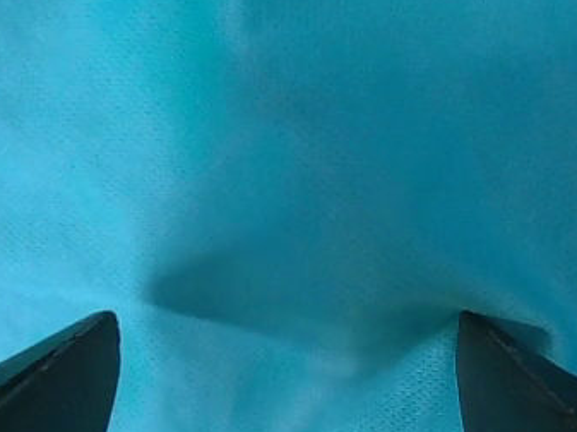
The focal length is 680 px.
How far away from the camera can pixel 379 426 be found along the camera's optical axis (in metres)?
0.159

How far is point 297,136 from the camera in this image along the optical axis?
0.439 feet

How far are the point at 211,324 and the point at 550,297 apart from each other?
0.075m

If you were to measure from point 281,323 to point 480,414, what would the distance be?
4.9cm

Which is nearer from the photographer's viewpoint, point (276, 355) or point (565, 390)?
point (565, 390)

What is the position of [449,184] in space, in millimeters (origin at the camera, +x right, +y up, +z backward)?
(31, 6, -131)

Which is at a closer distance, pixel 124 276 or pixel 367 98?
pixel 367 98

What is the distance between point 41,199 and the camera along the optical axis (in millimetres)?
156

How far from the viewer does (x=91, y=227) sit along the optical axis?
0.512 feet

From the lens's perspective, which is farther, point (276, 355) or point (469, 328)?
point (276, 355)

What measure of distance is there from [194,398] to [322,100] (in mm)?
82

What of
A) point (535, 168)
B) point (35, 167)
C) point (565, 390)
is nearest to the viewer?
point (565, 390)

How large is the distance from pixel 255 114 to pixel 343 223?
2.8cm

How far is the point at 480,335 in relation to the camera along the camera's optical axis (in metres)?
0.128

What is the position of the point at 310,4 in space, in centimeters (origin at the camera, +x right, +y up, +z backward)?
(0.4, 3.8, -12.5)

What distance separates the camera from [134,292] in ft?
0.526

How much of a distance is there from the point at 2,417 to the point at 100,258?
6.8 cm

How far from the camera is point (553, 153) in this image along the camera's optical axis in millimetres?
124

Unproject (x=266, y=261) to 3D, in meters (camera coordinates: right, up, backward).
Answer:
(-0.005, -0.010, -0.146)

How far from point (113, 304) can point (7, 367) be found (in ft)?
0.178

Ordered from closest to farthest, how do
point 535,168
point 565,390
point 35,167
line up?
point 565,390
point 535,168
point 35,167

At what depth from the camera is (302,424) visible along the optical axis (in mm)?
163

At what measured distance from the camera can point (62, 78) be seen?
5.60 inches
